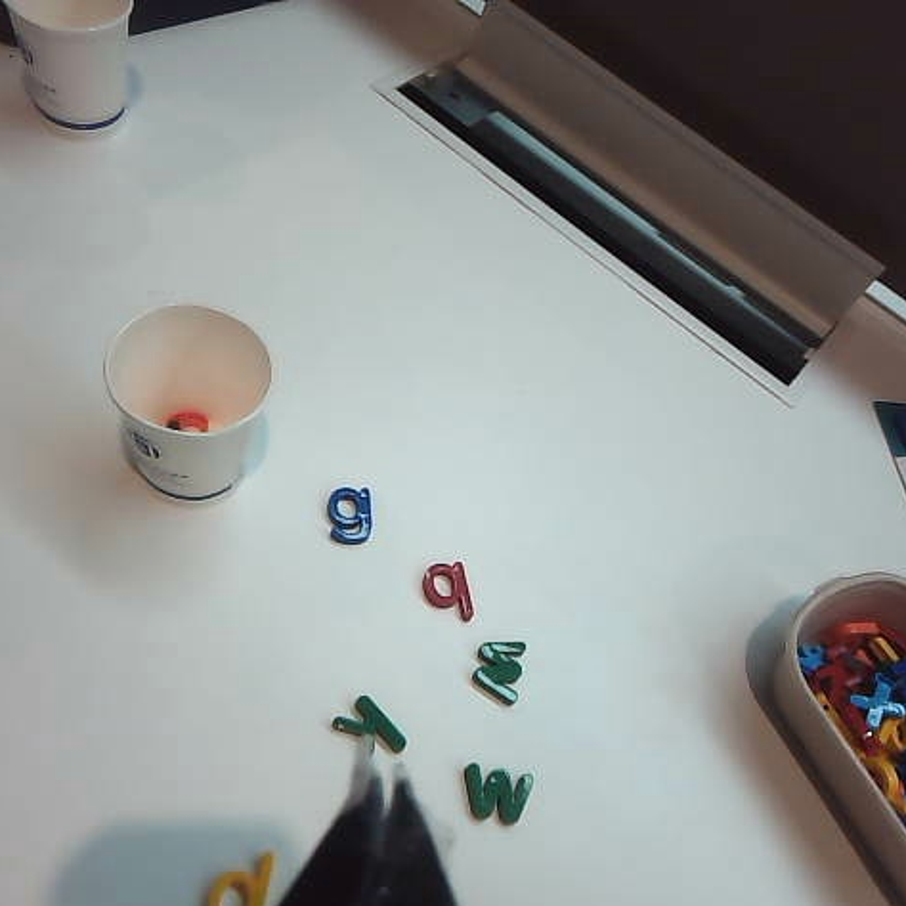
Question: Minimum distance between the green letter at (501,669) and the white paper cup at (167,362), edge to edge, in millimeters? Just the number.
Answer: 141

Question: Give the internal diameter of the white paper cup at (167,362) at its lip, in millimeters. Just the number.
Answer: 67

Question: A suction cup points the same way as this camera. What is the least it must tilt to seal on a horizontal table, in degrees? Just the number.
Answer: 35

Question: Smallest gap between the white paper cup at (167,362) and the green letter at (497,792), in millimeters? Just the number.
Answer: 171

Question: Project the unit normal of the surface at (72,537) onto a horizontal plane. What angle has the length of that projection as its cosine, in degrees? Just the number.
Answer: 90

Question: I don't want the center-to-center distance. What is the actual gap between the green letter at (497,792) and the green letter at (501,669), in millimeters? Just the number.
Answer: 33

